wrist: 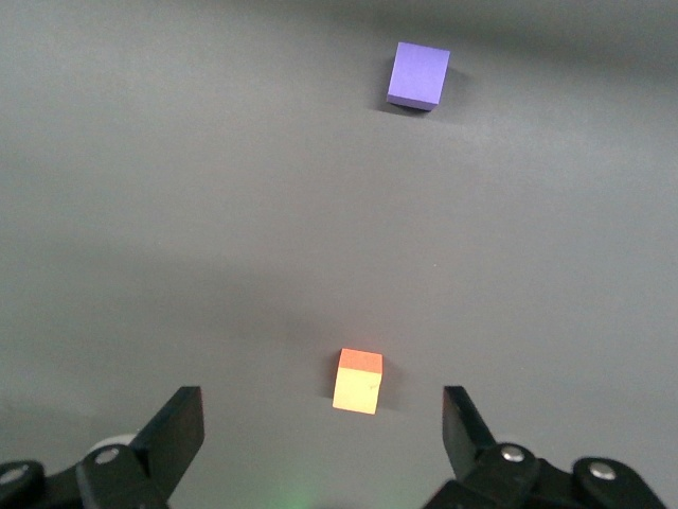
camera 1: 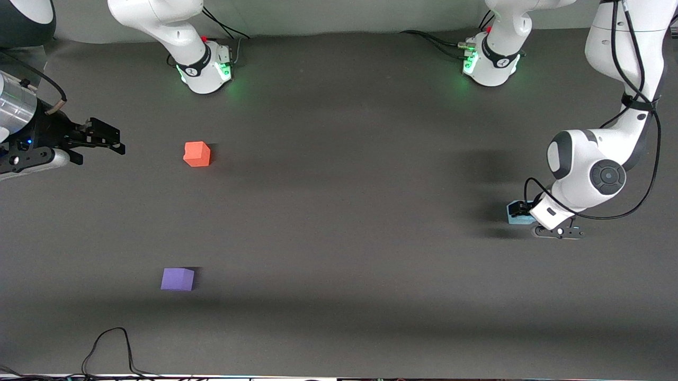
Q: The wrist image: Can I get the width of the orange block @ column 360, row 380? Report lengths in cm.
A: Approx. 6.1 centimeters.
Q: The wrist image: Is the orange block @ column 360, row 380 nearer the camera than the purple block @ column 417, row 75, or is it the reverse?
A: The purple block.
